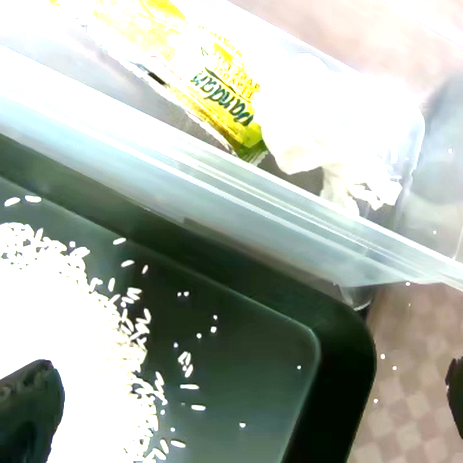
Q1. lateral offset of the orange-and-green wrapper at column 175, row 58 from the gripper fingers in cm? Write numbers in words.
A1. four centimetres to the left

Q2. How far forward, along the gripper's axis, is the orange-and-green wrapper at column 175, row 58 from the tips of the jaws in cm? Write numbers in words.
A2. seventeen centimetres

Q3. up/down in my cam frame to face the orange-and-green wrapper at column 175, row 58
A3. up

